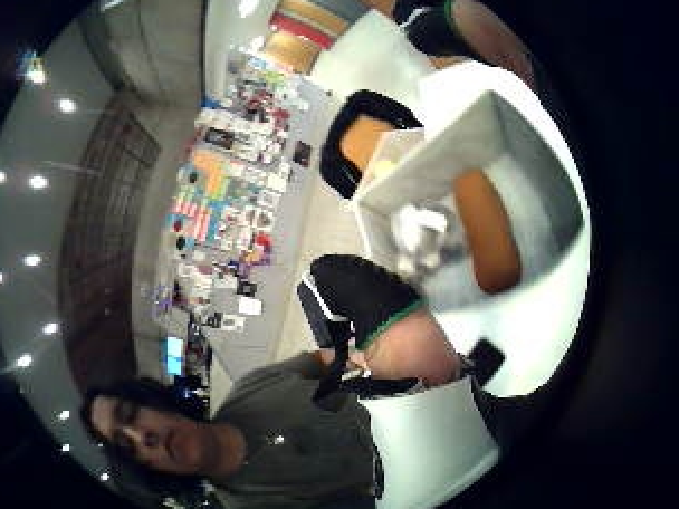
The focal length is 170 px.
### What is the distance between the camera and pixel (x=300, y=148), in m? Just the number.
2.40

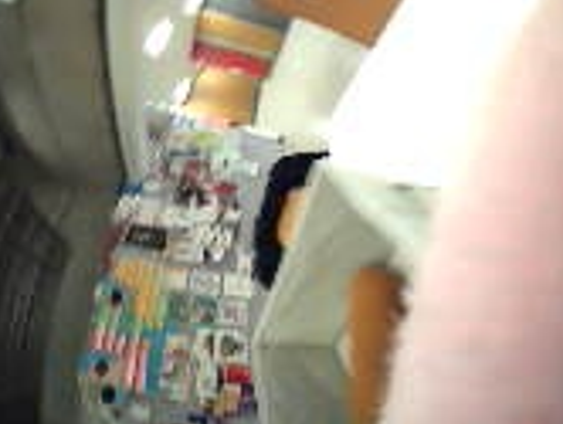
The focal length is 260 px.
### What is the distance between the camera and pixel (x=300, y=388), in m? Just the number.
0.37

